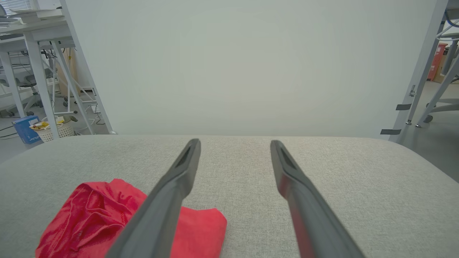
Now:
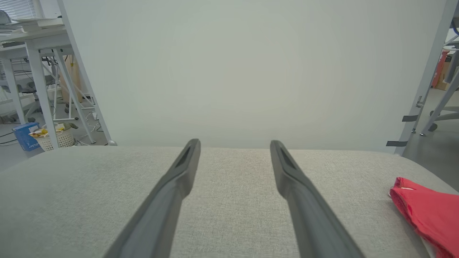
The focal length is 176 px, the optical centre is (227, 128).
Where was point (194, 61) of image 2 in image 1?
[194, 51]
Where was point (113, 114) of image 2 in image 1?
[115, 105]
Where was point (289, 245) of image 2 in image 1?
[285, 215]
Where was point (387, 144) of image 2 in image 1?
[381, 132]
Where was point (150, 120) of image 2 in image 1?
[151, 111]
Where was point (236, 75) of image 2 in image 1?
[235, 65]
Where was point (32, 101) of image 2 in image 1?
[30, 95]
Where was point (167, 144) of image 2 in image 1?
[168, 135]
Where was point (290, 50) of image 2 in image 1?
[288, 40]
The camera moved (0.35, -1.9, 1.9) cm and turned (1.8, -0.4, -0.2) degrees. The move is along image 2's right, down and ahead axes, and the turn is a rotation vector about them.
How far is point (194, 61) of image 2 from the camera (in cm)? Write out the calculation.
In image 1: (194, 51)
Lens distortion: small
Without the rotation = (194, 51) rotated by (-1.8, 0.4, 0.2) degrees = (196, 57)
Disparity in y = 57 - 61 = -4 px, too small to triangulate
Estimated depth ~ 60.1 cm
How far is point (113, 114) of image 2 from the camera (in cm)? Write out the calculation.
In image 1: (115, 105)
Lens distortion: small
Without the rotation = (115, 105) rotated by (-1.8, 0.4, 0.2) degrees = (117, 110)
Disparity in x = 117 - 113 = 4 px, too small to triangulate
Estimated depth ~ 77.4 cm
